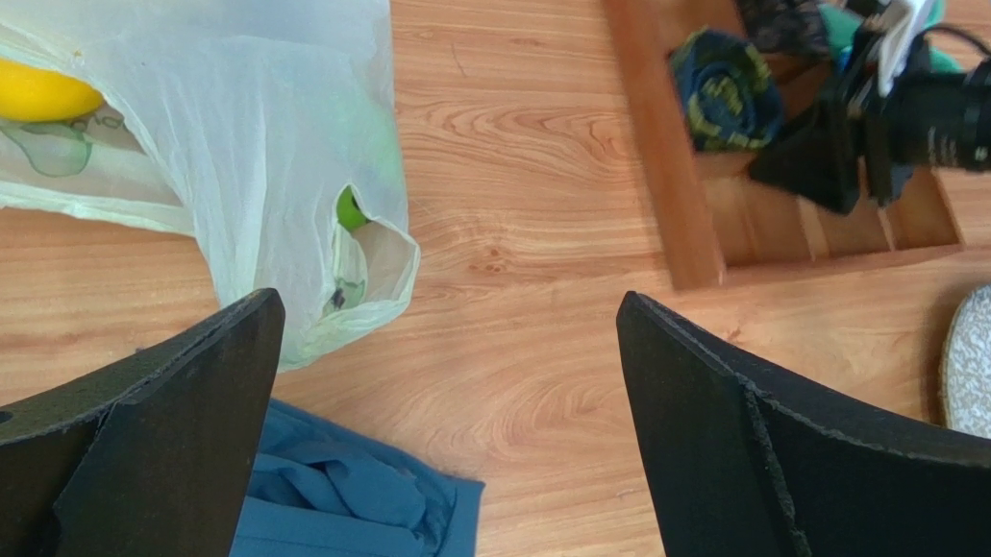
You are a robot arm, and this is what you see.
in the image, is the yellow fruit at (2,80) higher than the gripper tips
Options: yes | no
yes
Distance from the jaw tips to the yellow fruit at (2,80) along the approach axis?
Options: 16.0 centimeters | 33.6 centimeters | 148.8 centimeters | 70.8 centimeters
16.0 centimeters
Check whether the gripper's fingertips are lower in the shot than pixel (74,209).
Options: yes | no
yes
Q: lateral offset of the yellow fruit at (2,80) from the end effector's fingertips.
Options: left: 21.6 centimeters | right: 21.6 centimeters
left: 21.6 centimeters
